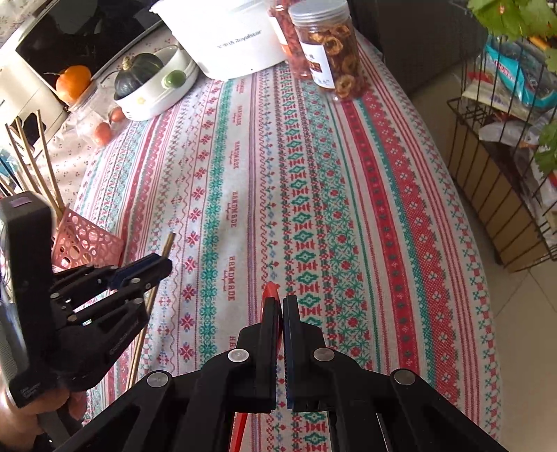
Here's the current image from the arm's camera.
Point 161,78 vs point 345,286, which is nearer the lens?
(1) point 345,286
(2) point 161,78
1
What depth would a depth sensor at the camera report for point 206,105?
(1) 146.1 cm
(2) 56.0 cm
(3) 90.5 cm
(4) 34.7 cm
4
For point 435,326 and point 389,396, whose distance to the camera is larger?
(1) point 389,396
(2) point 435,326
2
